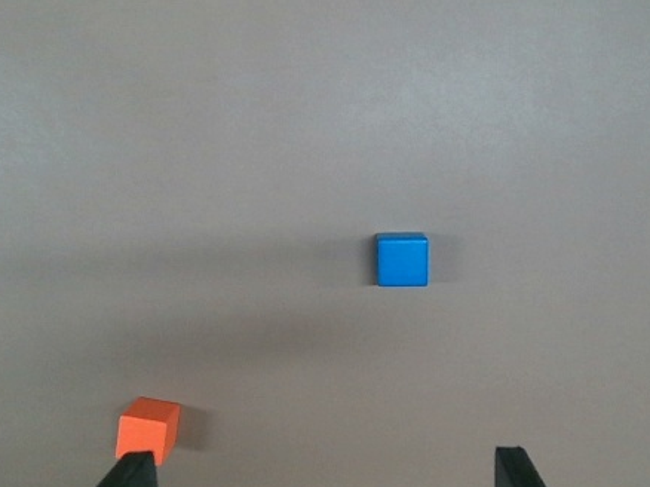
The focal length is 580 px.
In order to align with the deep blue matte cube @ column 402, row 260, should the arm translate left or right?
right
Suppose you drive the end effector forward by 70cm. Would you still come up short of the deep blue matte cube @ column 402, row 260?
no
